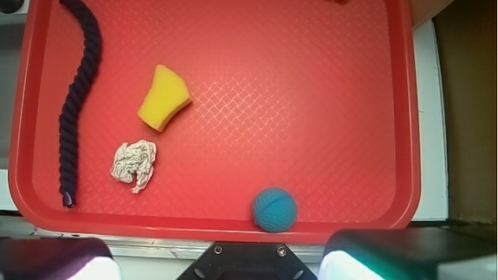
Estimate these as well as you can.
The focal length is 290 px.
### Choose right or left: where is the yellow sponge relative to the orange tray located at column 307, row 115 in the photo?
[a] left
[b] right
[a] left

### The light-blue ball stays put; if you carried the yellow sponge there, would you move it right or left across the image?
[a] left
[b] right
[b] right

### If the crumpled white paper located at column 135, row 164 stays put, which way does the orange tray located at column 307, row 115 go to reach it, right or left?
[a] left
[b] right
[a] left

